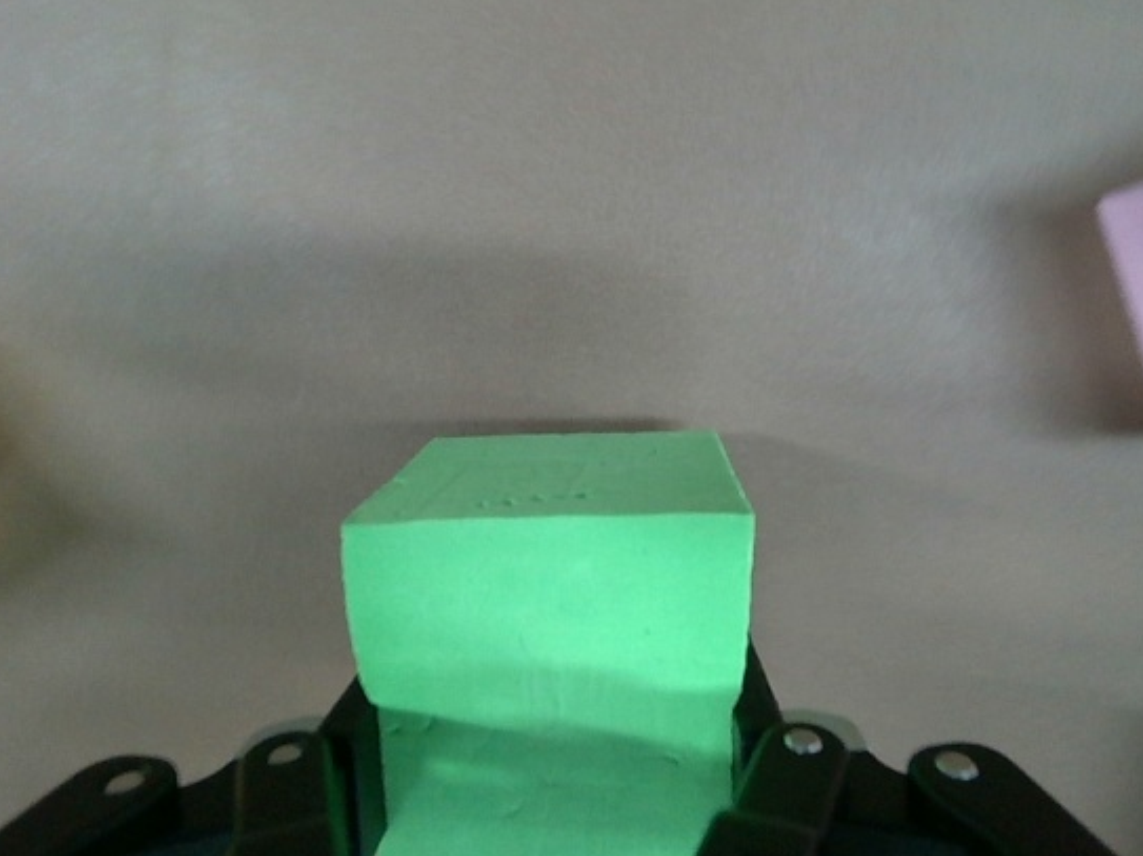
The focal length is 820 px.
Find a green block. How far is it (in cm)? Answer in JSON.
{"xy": [546, 587], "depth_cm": 11.7}
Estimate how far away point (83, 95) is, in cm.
19.1
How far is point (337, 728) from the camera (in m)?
0.121
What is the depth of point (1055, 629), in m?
0.199
